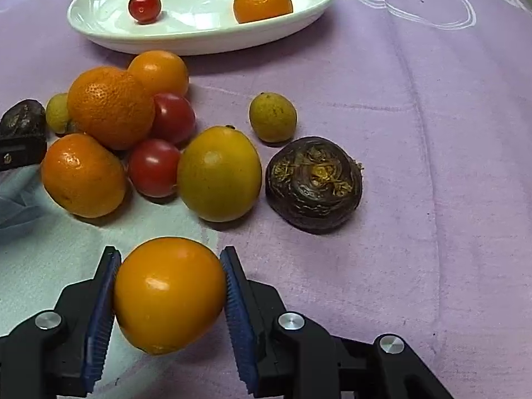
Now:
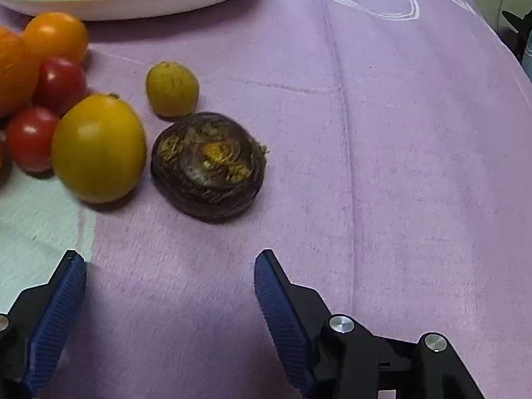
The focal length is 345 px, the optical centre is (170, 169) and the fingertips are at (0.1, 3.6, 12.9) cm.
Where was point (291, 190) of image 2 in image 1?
[382, 201]
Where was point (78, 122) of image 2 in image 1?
[203, 153]
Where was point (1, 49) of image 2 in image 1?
[123, 89]
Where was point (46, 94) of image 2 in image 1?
[161, 127]
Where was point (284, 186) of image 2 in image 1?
[376, 198]
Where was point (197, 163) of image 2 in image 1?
[308, 182]
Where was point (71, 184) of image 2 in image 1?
[197, 207]
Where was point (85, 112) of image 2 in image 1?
[207, 143]
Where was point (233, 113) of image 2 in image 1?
[328, 135]
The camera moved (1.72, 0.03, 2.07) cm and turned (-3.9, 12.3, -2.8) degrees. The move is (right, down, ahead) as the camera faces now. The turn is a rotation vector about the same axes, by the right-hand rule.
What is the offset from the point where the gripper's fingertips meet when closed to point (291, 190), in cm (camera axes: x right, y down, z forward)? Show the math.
Match in image 1: (382, 201)
Lens distortion: too large to triangulate
Depth ≈ 14.6 cm
Right of the camera ≈ 5.4 cm
Down from the camera ≈ 0.9 cm
From the fingertips = (right, down, depth) − fingertips = (5.4, 0.9, 14.6) − (0.1, 3.6, 12.9) = (5.3, -2.7, 1.7) cm
Between the fingers? no
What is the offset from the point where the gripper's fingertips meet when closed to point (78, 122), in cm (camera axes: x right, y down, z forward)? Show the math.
Match in image 1: (203, 153)
Lens distortion: small
With the camera's turn undone = (203, 153) rotated by (3.9, -12.3, 2.8) degrees = (130, 129)
Disparity in x = 130 − 78 = 52 px
Pixels from centre = 130 − 170 = -40 px
Depth = (focal length × move right − pixels from centre × move ahead) / disparity = (345 × 1.72 − (-40) × 2.07) / 52 = (593.4 − (-82.8)) / 52 = 676.2 / 52 = 13.0 cm
Right of the camera = (x − centre x) × depth / focal length = (78 − 170) × 13.0 / 345 = -3.5 cm
Down from the camera = (y − centre y) × depth / focal length = (122 − 169) × 13.0 / 345 = -1.8 cm
From the fingertips = (right, down, depth) − fingertips = (-3.5, -1.8, 13.0) − (0.1, 3.6, 12.9) = (-3.6, -5.4, 0.1) cm
Between the fingers? no
